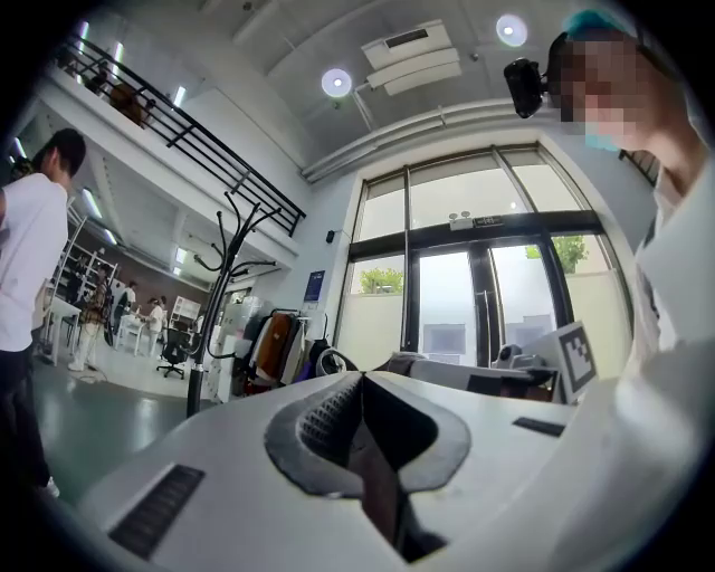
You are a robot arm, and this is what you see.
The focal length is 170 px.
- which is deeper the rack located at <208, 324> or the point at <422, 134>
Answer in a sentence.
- Of the rack located at <208, 324> and the point at <422, 134>, the one sitting further away is the point at <422, 134>.
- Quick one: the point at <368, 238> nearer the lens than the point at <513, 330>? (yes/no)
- no
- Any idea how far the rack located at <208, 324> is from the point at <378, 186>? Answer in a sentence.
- The rack located at <208, 324> and the point at <378, 186> are 3.61 m apart.
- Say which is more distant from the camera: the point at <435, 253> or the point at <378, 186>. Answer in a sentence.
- Of the point at <435, 253> and the point at <378, 186>, the one farther from the camera is the point at <378, 186>.
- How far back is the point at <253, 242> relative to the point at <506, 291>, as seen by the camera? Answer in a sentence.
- How much farther the point at <253, 242> is than the point at <506, 291> from the camera: 0.85 m.
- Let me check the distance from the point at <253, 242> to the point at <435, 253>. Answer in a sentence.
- The real-world distance between the point at <253, 242> and the point at <435, 253> is approximately 2.55 m.
